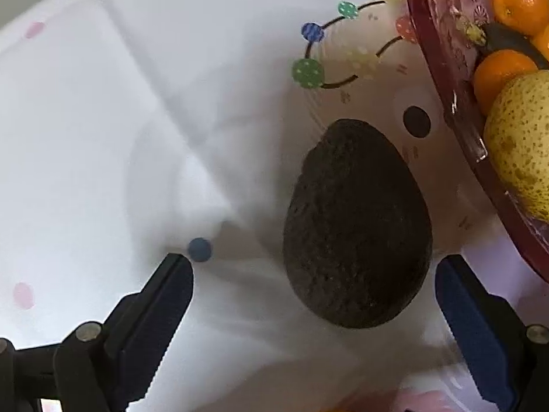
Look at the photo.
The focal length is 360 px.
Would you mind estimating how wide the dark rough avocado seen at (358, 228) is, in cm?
around 5.4 centimeters
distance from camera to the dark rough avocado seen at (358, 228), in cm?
around 11.3 centimeters
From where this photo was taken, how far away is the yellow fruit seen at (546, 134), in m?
around 0.118 meters
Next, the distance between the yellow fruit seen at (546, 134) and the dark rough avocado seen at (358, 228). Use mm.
around 83 millimeters
